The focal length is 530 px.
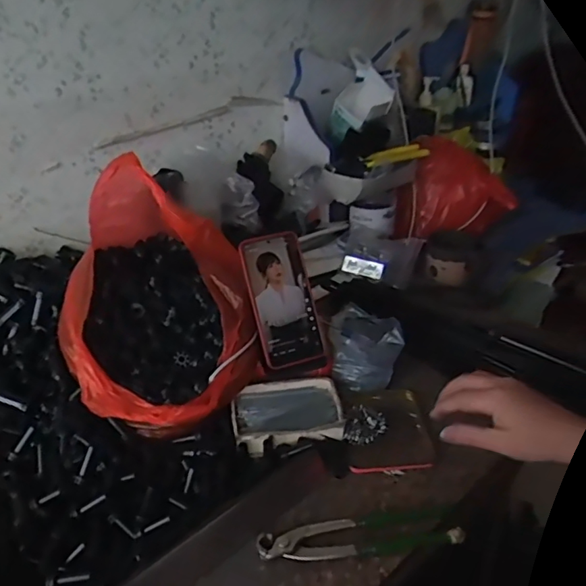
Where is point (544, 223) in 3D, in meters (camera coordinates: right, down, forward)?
(0.585, -0.163, 1.239)

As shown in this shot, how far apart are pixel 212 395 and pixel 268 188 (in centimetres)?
44.1

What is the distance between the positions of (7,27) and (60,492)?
584 mm

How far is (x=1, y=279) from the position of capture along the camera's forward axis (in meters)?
0.721

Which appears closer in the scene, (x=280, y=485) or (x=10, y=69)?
(x=280, y=485)

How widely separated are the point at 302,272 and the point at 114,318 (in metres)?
0.234

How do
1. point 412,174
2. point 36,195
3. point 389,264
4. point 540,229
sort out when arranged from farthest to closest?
point 540,229
point 412,174
point 389,264
point 36,195

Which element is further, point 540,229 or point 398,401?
point 540,229

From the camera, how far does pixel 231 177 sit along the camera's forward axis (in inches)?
34.39

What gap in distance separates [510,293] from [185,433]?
691 mm

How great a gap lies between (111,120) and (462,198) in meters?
0.666

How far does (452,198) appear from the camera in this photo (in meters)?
1.054

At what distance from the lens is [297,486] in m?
0.573

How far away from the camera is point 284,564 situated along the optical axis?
1.660ft

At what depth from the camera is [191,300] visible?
0.649 metres

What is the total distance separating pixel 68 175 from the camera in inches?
32.09

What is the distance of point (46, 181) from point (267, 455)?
1.722 ft

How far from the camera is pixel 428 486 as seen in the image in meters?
0.580

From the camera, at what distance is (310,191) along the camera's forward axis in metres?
0.983

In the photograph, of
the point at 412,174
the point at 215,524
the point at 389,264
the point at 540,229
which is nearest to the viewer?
the point at 215,524

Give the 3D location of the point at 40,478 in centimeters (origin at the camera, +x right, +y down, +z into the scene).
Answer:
(-25.8, 19.0, 54.4)

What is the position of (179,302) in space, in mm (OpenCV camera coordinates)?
(-139, 11, 651)

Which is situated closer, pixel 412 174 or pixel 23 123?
pixel 23 123
